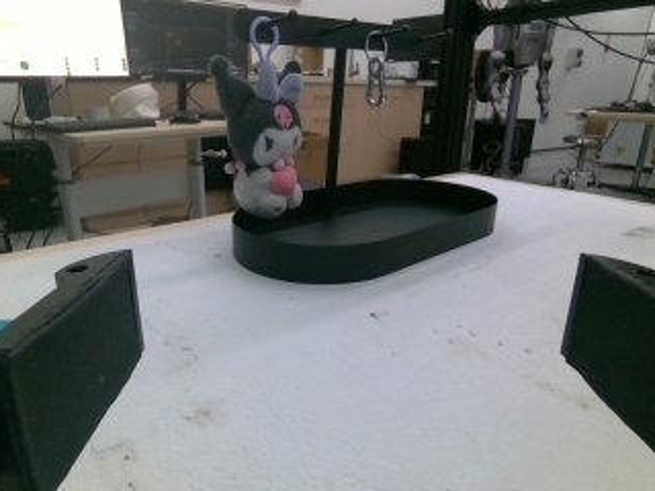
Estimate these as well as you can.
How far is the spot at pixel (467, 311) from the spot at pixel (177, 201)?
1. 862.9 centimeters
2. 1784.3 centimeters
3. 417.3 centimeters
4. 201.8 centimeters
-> 4. 201.8 centimeters
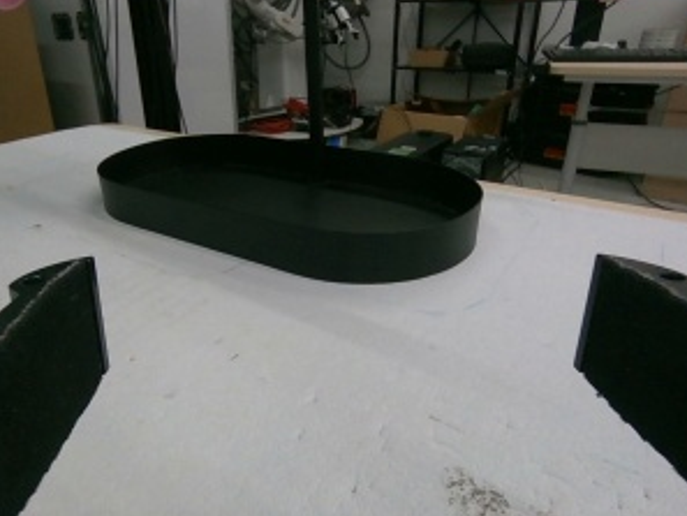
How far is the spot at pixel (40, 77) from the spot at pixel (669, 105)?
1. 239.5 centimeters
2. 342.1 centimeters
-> 1. 239.5 centimeters
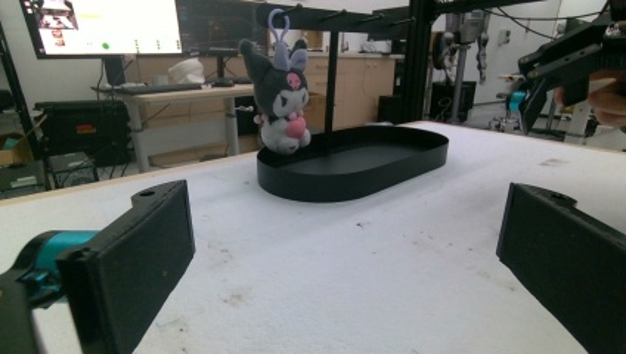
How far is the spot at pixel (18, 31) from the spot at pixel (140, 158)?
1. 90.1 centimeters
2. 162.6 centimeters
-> 2. 162.6 centimeters
